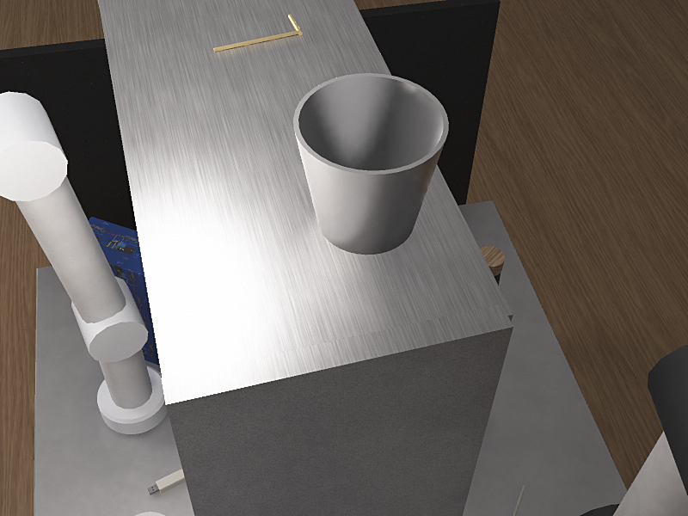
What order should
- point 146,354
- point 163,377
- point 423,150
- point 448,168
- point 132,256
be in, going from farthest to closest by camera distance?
point 448,168 → point 146,354 → point 132,256 → point 423,150 → point 163,377

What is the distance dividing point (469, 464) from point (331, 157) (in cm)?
24.7

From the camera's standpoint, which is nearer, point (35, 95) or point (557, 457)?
point (557, 457)

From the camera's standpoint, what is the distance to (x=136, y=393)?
1.11m

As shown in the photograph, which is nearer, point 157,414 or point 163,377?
point 163,377

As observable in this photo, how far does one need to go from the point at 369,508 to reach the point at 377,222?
0.24m

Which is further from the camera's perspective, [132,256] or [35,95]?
[35,95]

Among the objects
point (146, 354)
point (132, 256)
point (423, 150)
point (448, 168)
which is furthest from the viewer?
point (448, 168)

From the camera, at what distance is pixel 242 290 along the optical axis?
52.5cm

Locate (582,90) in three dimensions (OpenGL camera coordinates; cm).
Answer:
(71.0, 49.8, -260.3)

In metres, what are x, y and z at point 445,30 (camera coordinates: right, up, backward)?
(0.152, 0.343, -1.319)

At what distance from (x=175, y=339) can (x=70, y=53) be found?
0.83 meters

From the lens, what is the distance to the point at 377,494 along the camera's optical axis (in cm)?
62.8

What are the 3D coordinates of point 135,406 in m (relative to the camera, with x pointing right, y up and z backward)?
(-0.268, -0.191, -1.126)

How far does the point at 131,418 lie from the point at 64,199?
1.242ft

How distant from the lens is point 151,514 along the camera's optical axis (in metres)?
1.05

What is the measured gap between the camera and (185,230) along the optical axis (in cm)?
55.7

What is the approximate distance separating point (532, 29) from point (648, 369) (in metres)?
1.30

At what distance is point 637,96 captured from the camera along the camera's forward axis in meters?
2.59

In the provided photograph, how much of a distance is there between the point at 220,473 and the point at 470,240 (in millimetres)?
214

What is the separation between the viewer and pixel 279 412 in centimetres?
50.9

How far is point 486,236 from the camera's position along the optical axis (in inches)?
54.49

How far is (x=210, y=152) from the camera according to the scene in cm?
60.5
